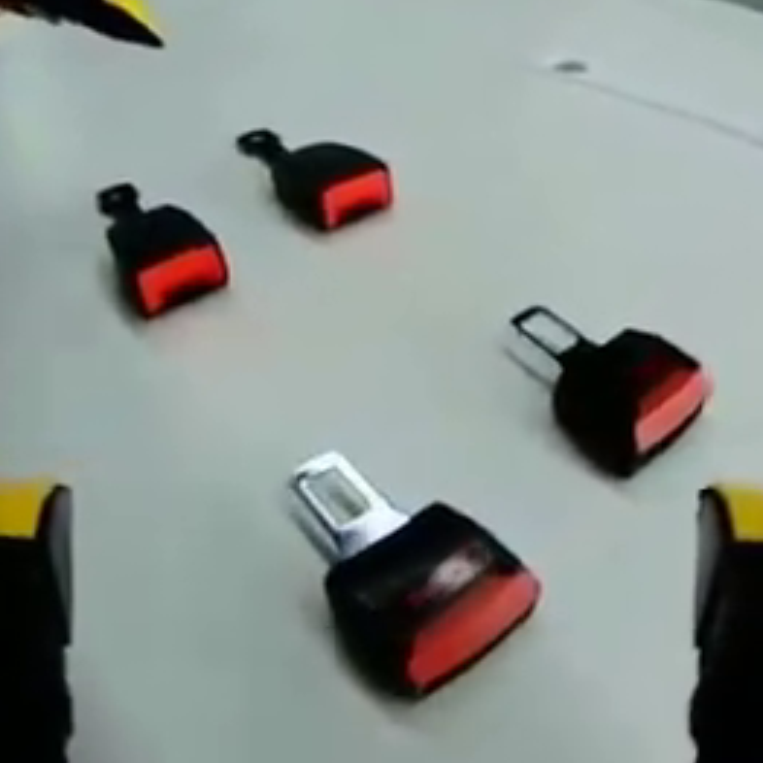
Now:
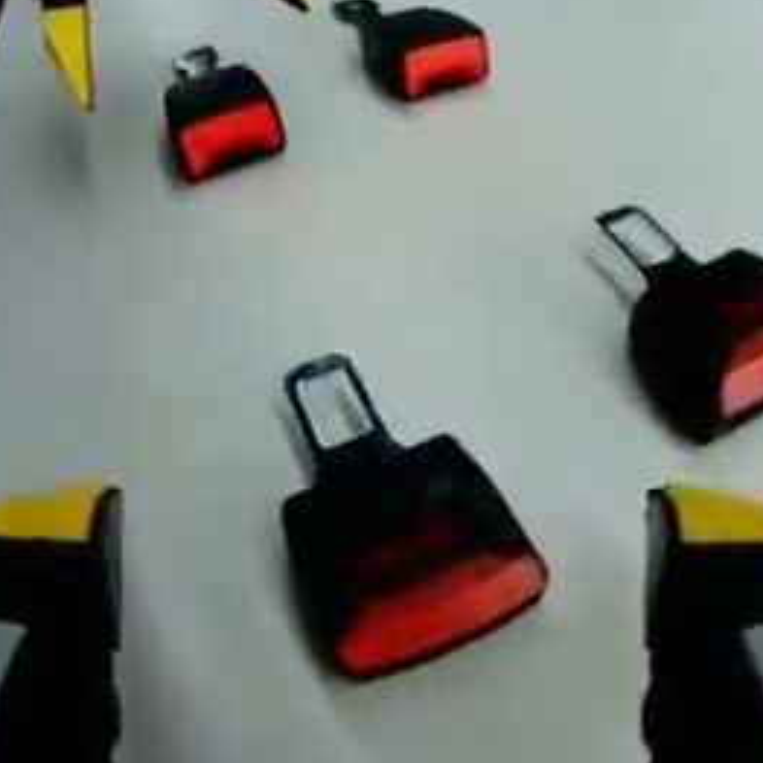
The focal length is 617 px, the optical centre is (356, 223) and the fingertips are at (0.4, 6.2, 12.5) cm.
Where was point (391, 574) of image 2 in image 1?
[426, 606]
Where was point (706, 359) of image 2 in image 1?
[620, 413]
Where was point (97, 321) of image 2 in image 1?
[93, 450]
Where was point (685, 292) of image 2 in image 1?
[591, 369]
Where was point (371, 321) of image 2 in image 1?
[341, 424]
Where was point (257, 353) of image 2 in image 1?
[249, 462]
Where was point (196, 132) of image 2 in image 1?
[150, 275]
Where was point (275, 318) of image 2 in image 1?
[254, 430]
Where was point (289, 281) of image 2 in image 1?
[257, 396]
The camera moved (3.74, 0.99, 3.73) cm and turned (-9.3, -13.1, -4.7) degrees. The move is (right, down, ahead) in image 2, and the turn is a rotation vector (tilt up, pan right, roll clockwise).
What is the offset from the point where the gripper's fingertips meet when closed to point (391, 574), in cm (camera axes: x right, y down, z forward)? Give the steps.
Same point in image 1: (426, 606)
Lens distortion: large, but it mostly cancels out here
Corrected for the turn = (426, 606) rotated by (9.3, 13.1, 4.7) degrees = (536, 502)
Parallax in x = 536 - 391 = 145 px
Pixels from centre = 536 - 356 = 180 px
Depth = (focal length * move right - pixels from centre * move ahead) / parallax = (617 * 3.74 - 180 * 3.73) / 145 = (2307.58 - 671.4) / 145 = 1636.18 / 145 = 11.3 cm
Right of the camera ~ 0.7 cm
Down from the camera ~ 7.3 cm
Offset = (right, down, depth) - fingertips = (0.7, 7.3, 11.3) - (0.4, 6.2, 12.5) = (0.3, 1.1, -1.2) cm
If I closed now, would that point be between the fingertips? maybe
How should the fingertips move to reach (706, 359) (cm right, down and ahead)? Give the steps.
Same point in image 1: (620, 413)
Lens distortion: too large to triangulate
Depth by eye ~ 13.5 cm
Right of the camera ~ 8.8 cm
Down from the camera ~ 3.4 cm
Offset = (right, down, depth) - fingertips = (8.8, 3.4, 13.5) - (0.4, 6.2, 12.5) = (8.4, -2.8, 1.0) cm
If I closed now, would that point be between the fingertips? no
